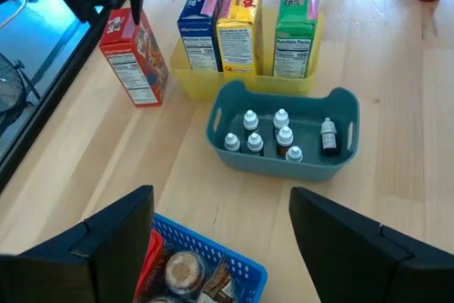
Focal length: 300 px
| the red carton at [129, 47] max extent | 0.136m |
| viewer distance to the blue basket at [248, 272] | 0.263m |
